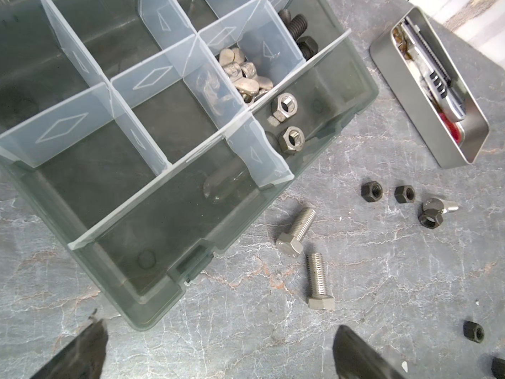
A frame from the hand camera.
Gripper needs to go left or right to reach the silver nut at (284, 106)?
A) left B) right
B
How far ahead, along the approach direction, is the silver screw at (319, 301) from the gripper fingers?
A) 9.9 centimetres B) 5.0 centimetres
A
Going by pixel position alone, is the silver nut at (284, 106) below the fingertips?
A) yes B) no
B
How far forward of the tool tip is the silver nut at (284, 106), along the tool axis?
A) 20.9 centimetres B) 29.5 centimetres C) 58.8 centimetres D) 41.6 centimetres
A
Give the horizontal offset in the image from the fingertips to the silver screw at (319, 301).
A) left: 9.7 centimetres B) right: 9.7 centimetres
B
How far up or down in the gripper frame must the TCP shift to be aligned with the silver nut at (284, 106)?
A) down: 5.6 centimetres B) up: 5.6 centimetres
B
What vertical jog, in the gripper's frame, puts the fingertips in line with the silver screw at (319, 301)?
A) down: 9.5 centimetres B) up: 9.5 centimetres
A
